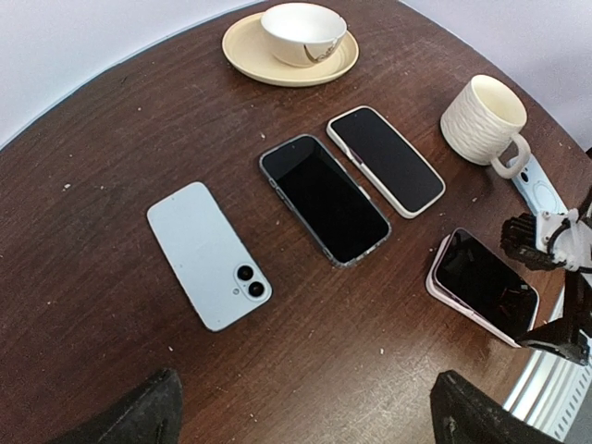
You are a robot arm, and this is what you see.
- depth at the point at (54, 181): 30cm
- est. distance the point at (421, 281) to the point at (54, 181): 45cm
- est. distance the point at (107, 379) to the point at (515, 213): 51cm
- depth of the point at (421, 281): 30cm
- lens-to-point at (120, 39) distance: 38cm
